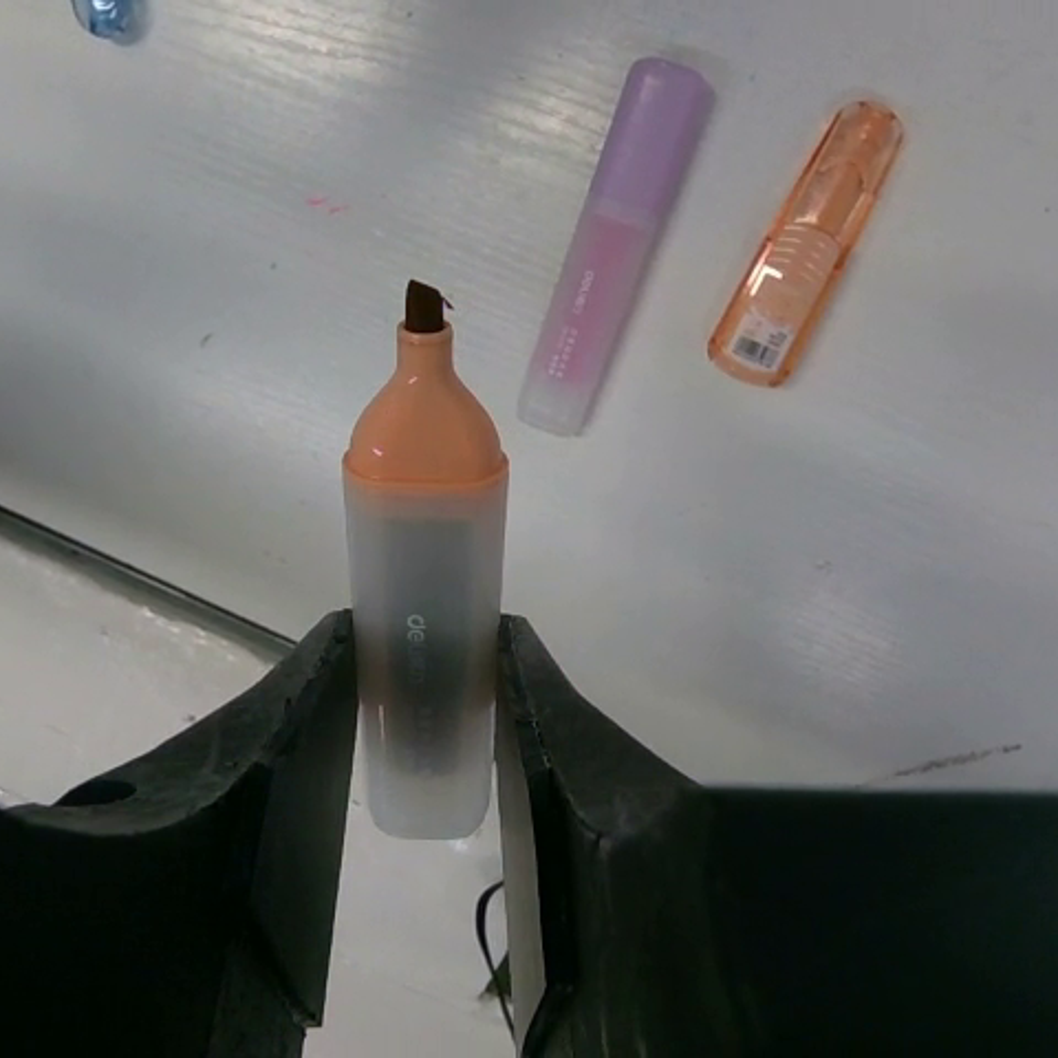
How wide is the pink marker from the gripper's point of view?
(A) 25 mm
(B) 12 mm
(C) 98 mm
(D) 49 mm
A
Longest visible extent of the pink marker?
(A) 669 mm
(B) 119 mm
(C) 212 mm
(D) 377 mm
B
How far is the pink marker from me, looking through this camera?
(A) 255 mm
(B) 163 mm
A
